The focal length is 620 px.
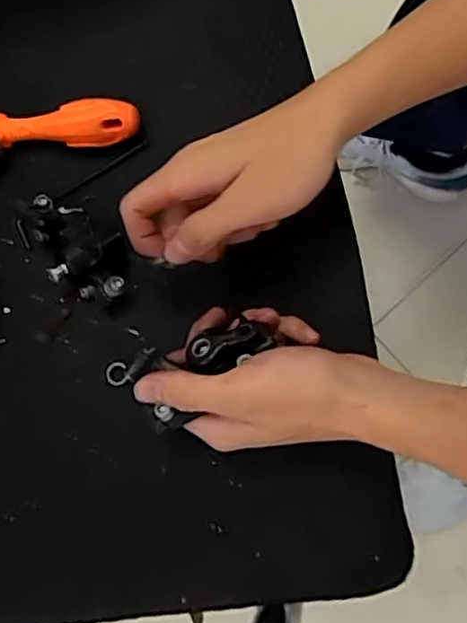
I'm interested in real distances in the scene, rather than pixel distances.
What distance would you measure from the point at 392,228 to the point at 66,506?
636mm

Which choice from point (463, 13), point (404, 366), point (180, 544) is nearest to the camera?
point (463, 13)

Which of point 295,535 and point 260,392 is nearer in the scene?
point 260,392

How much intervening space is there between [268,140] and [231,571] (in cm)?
25.4

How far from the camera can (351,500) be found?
408 mm

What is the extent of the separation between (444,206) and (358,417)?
2.104ft

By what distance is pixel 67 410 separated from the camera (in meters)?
0.408

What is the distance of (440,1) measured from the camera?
12.54 inches

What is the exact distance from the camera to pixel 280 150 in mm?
308

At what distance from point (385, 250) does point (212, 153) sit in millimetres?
616

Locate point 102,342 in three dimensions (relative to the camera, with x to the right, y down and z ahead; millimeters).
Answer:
(-87, 19, 412)

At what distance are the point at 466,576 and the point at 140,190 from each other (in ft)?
2.380

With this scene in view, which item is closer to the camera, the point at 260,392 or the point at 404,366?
the point at 260,392

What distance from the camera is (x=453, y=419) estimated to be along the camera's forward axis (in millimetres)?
317

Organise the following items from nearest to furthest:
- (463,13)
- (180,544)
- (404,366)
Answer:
(463,13)
(180,544)
(404,366)

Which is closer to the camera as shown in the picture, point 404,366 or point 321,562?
point 321,562

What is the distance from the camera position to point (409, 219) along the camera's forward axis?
0.888 m

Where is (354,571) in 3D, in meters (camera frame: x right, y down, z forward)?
(0.070, 0.150, 0.407)

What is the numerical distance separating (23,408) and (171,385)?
0.132 m

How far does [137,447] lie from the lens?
40.3cm

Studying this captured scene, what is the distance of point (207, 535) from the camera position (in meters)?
0.394

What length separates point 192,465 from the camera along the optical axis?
399 millimetres

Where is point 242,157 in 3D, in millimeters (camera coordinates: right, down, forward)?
(4, -80, 309)
